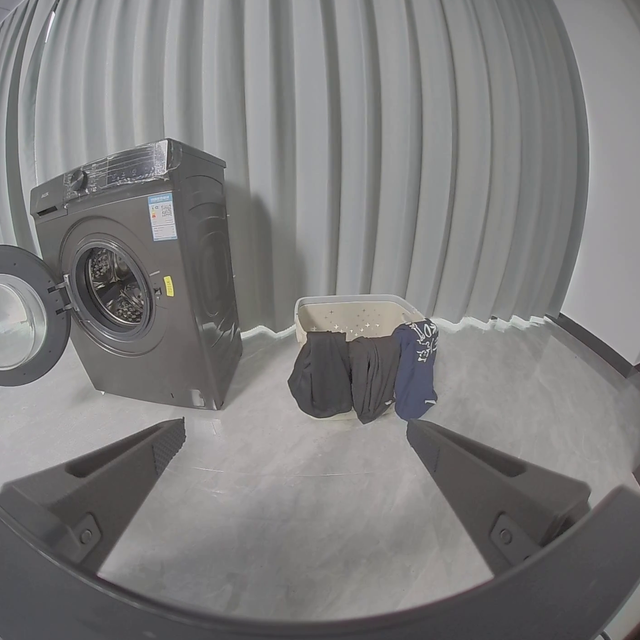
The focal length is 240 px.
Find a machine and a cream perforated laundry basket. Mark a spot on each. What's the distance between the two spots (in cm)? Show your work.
Machine: pixel (149, 319), depth ≈ 62.9 cm
Cream perforated laundry basket: pixel (364, 314), depth ≈ 83.8 cm
Gap in the image plane ≈ 67.8 cm
Depth gap = 83.8 - 62.9 = 20.9 cm
Straight-line distance = sqrt(gap in the image plane^2 + depth gap^2) = sqrt(67.8^2 + 20.9^2) = 70.9 cm
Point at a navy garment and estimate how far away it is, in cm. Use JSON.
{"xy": [415, 394], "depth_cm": 58.5}
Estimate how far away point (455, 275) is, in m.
1.14
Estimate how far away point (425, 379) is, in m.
0.58
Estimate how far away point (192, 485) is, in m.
0.53
